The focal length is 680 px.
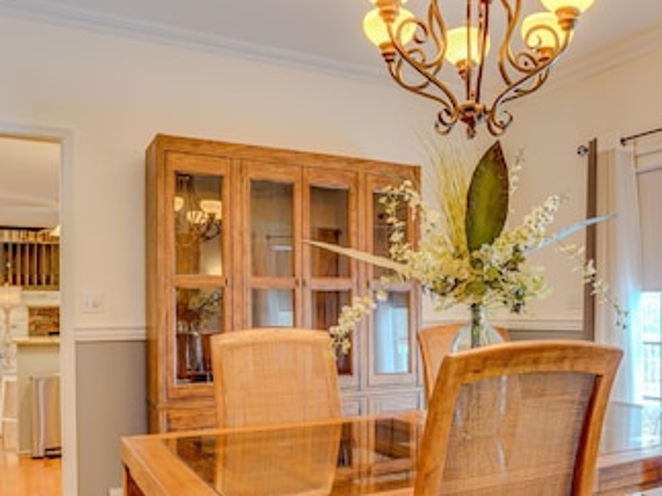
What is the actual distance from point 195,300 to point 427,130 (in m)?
2.02

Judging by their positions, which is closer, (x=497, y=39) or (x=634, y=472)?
(x=634, y=472)

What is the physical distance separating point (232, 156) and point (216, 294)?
709mm

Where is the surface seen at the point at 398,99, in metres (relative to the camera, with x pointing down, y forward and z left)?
(-0.97, 4.59, -0.47)

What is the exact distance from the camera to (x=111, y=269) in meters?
3.87

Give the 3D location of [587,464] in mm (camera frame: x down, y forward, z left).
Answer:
(445, 1295, -525)

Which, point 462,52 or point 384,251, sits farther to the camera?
point 384,251

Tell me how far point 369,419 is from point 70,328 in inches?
81.3

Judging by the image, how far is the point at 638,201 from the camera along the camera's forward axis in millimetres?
3663

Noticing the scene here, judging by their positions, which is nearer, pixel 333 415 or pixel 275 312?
pixel 333 415

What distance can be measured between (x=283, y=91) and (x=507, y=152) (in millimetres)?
1601

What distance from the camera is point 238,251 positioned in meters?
3.66

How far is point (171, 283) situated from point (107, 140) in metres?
0.90

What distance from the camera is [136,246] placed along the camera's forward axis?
3921mm

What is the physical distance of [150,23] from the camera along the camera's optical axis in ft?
12.9

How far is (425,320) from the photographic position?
4.39 m

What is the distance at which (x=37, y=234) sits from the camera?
1204cm

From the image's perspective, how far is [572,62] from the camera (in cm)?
412

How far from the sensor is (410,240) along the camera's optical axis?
155 inches

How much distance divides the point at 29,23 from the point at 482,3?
8.80 ft

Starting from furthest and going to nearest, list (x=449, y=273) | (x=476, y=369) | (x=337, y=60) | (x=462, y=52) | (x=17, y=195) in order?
(x=17, y=195) → (x=337, y=60) → (x=462, y=52) → (x=449, y=273) → (x=476, y=369)

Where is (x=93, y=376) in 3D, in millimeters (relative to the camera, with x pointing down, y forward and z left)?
(687, 3794, 1214)

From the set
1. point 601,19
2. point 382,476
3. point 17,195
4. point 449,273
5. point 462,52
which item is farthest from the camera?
point 17,195
